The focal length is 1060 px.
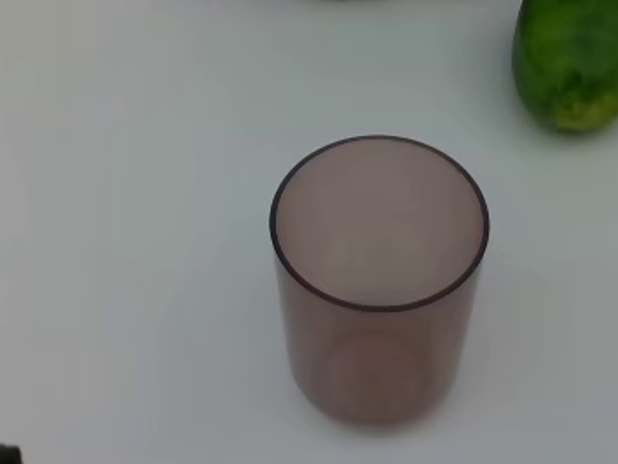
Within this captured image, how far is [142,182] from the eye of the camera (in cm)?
47.8

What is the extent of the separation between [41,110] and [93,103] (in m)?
0.024

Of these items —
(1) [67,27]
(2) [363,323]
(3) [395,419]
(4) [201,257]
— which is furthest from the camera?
(1) [67,27]

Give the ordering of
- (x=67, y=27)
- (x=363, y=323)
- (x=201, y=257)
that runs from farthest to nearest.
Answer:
(x=67, y=27) → (x=201, y=257) → (x=363, y=323)

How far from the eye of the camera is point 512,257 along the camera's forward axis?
1.474ft

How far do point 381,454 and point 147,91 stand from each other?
214 mm

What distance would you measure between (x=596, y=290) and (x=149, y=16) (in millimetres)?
261

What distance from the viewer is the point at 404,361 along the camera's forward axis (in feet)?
1.169

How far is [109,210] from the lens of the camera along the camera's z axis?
1.542 feet

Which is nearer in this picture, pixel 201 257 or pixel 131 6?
pixel 201 257

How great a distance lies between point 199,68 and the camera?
20.36 inches

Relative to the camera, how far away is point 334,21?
0.533 m

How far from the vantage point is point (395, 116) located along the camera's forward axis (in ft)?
1.628

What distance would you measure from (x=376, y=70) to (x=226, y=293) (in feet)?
0.467

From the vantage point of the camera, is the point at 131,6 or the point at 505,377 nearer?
the point at 505,377

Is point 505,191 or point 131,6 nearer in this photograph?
point 505,191

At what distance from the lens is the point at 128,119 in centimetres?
50.0

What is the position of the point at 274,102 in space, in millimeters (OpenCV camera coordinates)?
(-16, -62, 504)

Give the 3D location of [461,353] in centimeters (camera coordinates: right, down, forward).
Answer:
(6.0, 4.8, 42.1)

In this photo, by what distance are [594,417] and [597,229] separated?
89mm

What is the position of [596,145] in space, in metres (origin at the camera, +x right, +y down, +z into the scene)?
(0.131, -0.039, 0.482)

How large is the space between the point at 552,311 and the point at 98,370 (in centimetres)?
18.4

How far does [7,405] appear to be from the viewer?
417 millimetres
